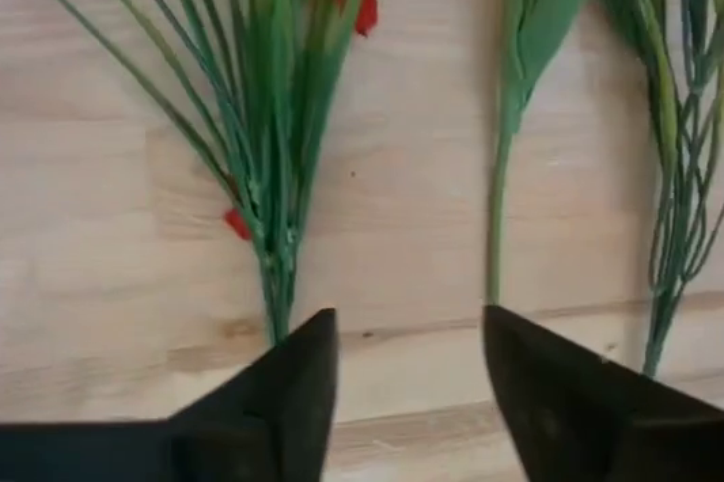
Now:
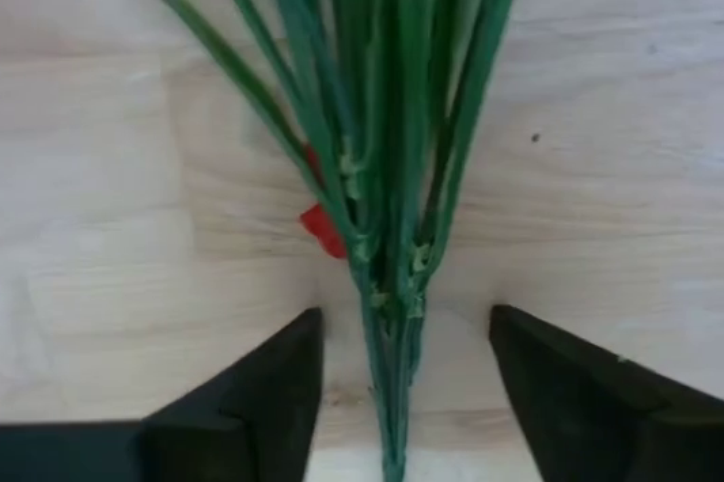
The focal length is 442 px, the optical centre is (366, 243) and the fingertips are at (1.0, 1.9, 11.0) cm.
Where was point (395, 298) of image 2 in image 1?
[278, 258]
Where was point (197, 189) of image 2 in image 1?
[160, 199]
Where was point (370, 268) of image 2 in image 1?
[264, 241]
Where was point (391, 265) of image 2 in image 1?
[276, 241]
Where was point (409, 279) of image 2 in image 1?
[285, 247]
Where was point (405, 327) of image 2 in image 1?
[284, 278]
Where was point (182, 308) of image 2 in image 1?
[145, 272]
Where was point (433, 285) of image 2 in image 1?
[298, 255]
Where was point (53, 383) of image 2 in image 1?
[46, 329]
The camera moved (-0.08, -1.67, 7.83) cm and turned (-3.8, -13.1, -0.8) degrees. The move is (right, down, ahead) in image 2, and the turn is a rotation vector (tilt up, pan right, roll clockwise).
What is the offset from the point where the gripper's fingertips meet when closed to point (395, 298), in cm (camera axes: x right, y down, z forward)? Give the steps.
In image 1: (278, 258)
Lens distortion: small
With the camera's turn undone = (278, 258) rotated by (3.8, 13.1, 0.8) degrees = (380, 228)
Parallax in y = 228 − 298 = -70 px
Pixels from centre = 228 − 243 = -15 px
Depth = (focal length × move down − pixels from centre × move ahead) / parallax = (442 × (-1.67) − (-15) × 7.83) / (-70) = (-738.14 − (-117.45)) / (-70) = -620.69 / (-70) = 8.9 cm
Right of the camera = (x − centre x) × depth / focal length = (395 − 366) × 8.9 / 442 = 0.6 cm
Down from the camera = (y − centre y) × depth / focal length = (298 − 243) × 8.9 / 442 = 1.1 cm
Offset = (right, down, depth) − fingertips = (0.6, 1.1, 8.9) − (1.0, 1.9, 11.0) = (-0.4, -0.8, -2.1) cm
If I closed now, would that point be between the fingertips? maybe
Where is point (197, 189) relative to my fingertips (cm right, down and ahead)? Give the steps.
In image 1: (160, 199)
Lens distortion: small
With the camera's turn undone = (160, 199) rotated by (3.8, 13.1, 0.8) degrees = (273, 171)
Parallax in x = 273 − 197 = 76 px
Pixels from centre = 273 − 366 = -93 px
Depth = (focal length × move right − pixels from centre × move ahead) / parallax = (442 × (-0.08) − (-93) × 7.83) / 76 = (-35.36 − (-728.19)) / 76 = 692.83 / 76 = 9.1 cm
Right of the camera = (x − centre x) × depth / focal length = (197 − 366) × 9.1 / 442 = -3.5 cm
Down from the camera = (y − centre y) × depth / focal length = (189 − 243) × 9.1 / 442 = -1.1 cm
Offset = (right, down, depth) − fingertips = (-3.5, -1.1, 9.1) − (1.0, 1.9, 11.0) = (-4.5, -3.0, -1.9) cm
If I closed now, would that point be between the fingertips? no
